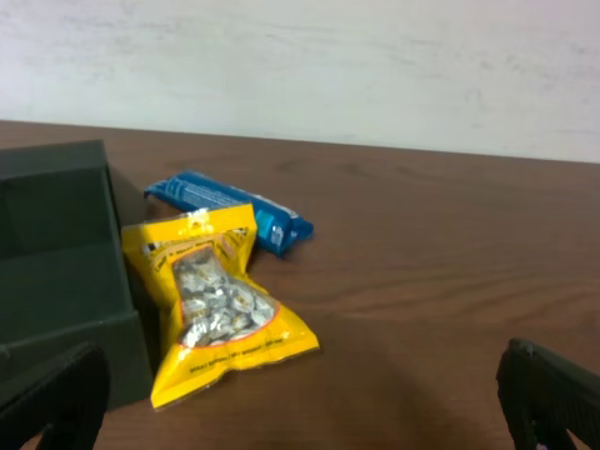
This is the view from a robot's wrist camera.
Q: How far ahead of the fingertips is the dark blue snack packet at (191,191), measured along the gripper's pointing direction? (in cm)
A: 31
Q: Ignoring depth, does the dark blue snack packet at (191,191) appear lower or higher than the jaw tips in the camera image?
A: Higher.
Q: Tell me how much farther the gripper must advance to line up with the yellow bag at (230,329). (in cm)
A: 14
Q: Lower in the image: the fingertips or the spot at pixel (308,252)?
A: The fingertips.
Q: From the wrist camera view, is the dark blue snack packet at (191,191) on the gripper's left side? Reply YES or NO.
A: YES.
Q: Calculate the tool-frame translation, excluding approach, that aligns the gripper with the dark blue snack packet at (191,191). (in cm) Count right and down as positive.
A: -11, 7
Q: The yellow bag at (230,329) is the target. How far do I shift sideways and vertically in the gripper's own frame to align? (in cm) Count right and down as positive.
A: -5, 10
